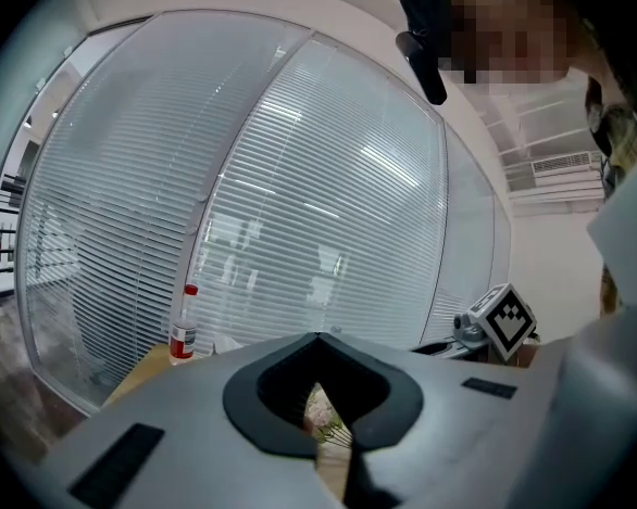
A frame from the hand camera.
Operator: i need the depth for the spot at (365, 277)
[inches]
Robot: about 23.6 inches
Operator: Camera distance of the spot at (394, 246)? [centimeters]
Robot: about 64.6 centimeters
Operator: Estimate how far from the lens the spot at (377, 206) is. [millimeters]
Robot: about 615 millimeters
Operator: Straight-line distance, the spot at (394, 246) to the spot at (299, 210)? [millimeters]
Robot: about 412 millimeters
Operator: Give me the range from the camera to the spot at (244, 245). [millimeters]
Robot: about 459 millimeters
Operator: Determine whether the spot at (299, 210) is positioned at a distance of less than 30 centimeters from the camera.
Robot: nope
